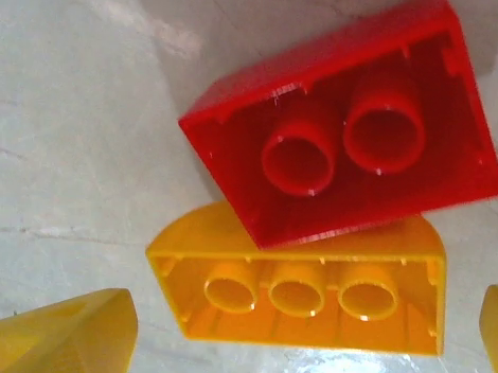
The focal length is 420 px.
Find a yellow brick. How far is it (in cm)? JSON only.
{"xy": [305, 294], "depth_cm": 9.5}
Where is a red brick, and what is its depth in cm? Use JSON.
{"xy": [348, 124], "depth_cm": 6.9}
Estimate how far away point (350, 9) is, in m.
0.079
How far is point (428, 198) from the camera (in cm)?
7.1
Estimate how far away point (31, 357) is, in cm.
6.3
